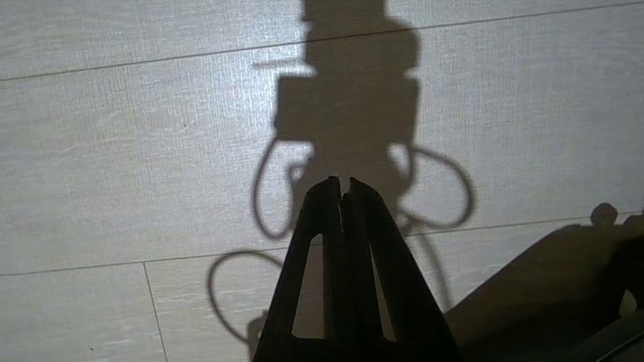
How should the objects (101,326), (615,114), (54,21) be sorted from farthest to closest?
(101,326) > (615,114) > (54,21)

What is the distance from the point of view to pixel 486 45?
1.486ft

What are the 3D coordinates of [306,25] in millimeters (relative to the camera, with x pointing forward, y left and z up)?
(444, 15, 138)

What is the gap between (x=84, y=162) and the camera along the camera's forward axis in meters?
0.47

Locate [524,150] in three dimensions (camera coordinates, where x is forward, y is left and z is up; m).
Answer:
(0.478, -0.194, 0.029)

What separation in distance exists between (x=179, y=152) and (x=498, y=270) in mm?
345

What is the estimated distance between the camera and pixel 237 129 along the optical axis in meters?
0.46

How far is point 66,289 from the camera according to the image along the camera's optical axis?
0.50m

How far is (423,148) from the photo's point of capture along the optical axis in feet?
1.56

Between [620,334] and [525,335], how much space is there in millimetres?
188

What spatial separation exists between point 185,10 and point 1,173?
0.25 metres

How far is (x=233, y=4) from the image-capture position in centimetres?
43.8

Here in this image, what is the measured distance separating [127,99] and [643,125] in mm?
487

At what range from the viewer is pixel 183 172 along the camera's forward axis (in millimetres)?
473

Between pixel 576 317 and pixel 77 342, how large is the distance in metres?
0.55

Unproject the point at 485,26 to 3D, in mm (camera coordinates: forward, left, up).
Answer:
(449, -144, 137)

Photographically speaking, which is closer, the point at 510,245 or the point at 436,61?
the point at 436,61

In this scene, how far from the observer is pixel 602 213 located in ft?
1.63

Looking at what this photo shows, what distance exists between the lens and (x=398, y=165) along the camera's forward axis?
0.48 m

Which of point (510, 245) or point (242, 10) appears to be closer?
point (242, 10)

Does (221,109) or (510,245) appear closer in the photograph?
(221,109)

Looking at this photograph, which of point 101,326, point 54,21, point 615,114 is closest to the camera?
point 54,21

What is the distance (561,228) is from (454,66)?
0.653 feet
